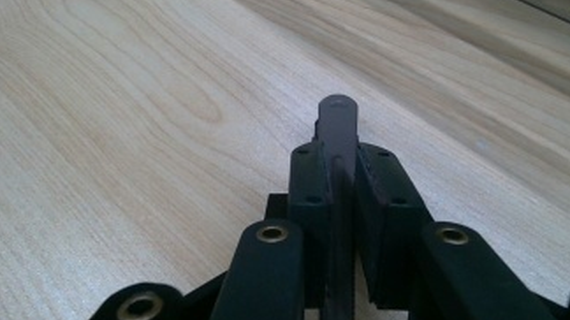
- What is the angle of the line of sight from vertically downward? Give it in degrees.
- 30 deg.
